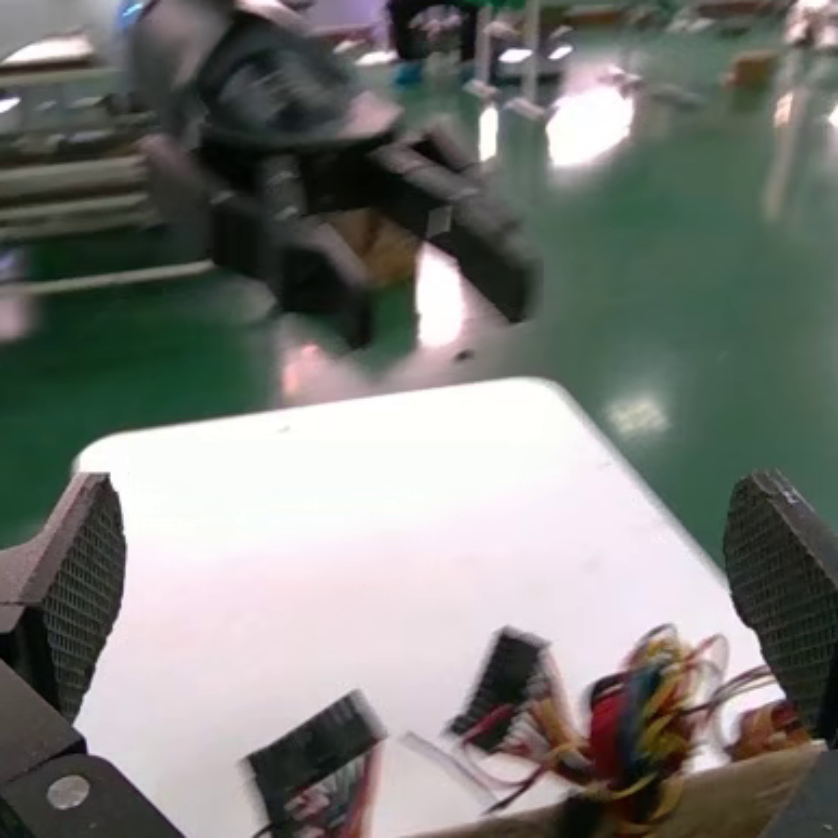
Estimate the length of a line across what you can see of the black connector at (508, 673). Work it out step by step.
Actual size ≈ 5.2 cm
Opposite edges: (470, 744), (530, 634)
Size in pixels = √((530 − 470)² + (744 − 634)²) = 125 px
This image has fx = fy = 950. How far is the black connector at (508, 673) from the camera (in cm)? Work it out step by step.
Distance from the camera = focal length × actual size / size in pixels = 950 × 5.2 / 125 = 39.5 cm
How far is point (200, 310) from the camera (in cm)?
307.2
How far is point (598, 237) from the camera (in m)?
3.519
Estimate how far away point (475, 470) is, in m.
1.014
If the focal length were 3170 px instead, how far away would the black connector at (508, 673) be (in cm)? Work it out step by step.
Distance from the camera = focal length × actual size / size in pixels = 3170 × 5.2 / 125 = 131.9 cm
